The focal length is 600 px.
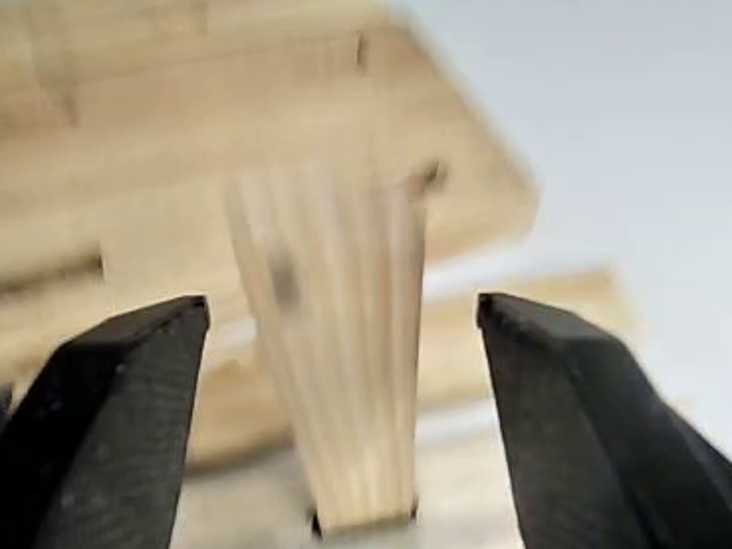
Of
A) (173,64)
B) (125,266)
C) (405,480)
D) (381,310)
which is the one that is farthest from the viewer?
(173,64)

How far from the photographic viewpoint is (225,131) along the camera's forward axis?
0.838 ft

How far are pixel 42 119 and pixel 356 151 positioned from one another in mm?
133

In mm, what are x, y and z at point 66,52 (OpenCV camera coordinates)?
(-140, -104, 284)

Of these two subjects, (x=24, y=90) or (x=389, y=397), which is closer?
(x=389, y=397)

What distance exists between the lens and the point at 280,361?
11.4 centimetres

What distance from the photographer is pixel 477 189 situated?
0.784 feet

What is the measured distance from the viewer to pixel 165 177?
0.778 feet

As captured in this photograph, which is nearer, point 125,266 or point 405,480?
point 405,480

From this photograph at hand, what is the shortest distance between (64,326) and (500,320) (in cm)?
15.7

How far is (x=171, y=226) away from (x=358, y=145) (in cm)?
8.3

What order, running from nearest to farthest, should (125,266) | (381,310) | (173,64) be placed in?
(381,310) → (125,266) → (173,64)

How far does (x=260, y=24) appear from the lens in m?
0.30

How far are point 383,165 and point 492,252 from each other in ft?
0.20

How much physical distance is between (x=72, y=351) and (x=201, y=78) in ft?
0.76

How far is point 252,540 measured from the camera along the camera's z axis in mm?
170

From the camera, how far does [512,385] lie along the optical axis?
0.288 feet

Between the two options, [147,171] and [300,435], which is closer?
[300,435]

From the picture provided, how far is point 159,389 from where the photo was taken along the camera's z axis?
8.3cm

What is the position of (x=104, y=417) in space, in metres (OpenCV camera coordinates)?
(-0.028, 0.015, 0.065)

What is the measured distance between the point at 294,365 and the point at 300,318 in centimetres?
1.2

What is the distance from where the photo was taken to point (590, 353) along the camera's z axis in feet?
0.23

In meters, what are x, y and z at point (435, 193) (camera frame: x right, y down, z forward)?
(0.027, -0.032, 0.237)
